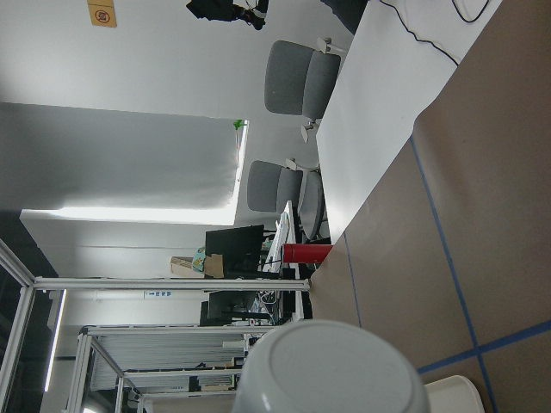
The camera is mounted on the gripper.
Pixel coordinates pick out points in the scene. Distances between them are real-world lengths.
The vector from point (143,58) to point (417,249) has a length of 2.64 metres.
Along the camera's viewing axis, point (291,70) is 2.42 metres out.
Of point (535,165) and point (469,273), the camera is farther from point (469,273).
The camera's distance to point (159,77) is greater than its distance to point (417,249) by 2.22 metres.
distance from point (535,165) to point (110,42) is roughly 2.83 metres
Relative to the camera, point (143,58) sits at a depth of 2.80 metres.
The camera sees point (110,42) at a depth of 2.68 metres.
